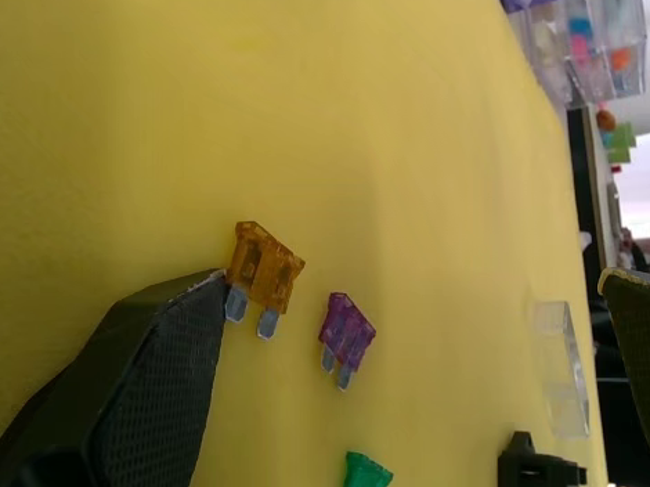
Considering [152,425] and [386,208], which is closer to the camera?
[152,425]

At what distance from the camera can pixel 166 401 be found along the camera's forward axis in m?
0.07

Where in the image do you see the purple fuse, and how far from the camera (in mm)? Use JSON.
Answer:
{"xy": [345, 331], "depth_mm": 133}

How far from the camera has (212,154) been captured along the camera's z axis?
105 mm

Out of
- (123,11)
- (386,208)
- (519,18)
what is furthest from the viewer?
(519,18)

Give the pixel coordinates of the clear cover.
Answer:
[559, 367]

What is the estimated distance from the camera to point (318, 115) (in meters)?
0.14

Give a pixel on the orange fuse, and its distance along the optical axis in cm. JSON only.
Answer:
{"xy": [263, 271], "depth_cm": 11.0}

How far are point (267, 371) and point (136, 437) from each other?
0.05 m

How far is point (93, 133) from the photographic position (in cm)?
8.4

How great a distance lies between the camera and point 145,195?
9.0cm

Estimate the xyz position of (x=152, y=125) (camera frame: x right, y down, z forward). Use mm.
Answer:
(-29, -20, 94)

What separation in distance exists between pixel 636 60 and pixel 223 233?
64.0cm

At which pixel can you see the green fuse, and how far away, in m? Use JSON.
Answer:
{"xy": [365, 484], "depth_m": 0.132}

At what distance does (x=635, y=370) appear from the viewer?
0.09 m

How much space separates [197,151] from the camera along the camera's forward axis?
0.334 ft

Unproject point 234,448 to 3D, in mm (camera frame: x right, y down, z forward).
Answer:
(-16, 37, 99)

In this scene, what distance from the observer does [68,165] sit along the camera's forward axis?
8.0 centimetres

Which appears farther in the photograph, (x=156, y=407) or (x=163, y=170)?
(x=163, y=170)

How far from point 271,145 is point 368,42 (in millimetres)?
73

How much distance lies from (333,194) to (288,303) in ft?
0.12
